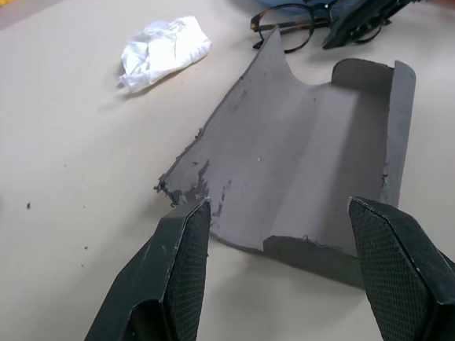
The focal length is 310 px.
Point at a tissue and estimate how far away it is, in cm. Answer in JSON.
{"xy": [166, 46], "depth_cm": 28.1}
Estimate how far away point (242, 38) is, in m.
0.298
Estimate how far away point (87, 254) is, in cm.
17.1
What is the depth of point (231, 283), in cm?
15.1
